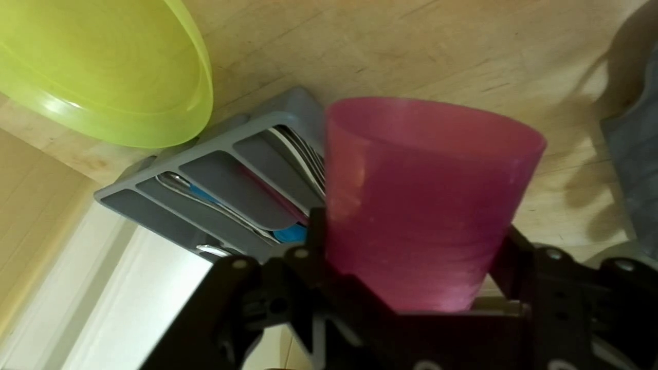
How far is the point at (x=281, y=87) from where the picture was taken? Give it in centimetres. 25.4 cm
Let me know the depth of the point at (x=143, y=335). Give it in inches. 61.4 in
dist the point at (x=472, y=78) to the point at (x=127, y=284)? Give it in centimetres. 169.4 cm
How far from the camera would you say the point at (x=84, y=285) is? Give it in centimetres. 147.2 cm
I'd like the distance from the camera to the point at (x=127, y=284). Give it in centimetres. 155.9 cm
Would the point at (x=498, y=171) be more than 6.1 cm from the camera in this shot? yes
